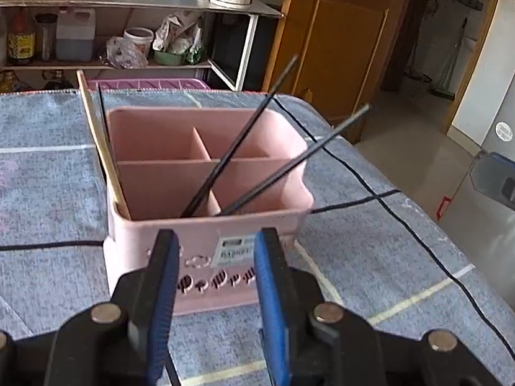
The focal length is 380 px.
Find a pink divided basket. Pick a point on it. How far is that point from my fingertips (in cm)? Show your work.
Where the fingertips would meet: pixel (213, 241), depth ~ 13.1 cm
Pink divided basket: pixel (211, 271), depth ~ 28.0 cm
Ahead = object depth - fingertip depth = 28.0 - 13.1 = 14.9 cm
Right of the fingertips ~ -0.2 cm
Down from the fingertips ~ 6.4 cm
Distance = sqrt(ahead**2 + right**2 + down**2) = sqrt(14.9**2 + (-0.2)**2 + 6.4**2) = 16.2 cm
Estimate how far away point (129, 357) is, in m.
0.069
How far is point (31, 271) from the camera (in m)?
0.293
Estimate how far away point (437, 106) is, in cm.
323.7
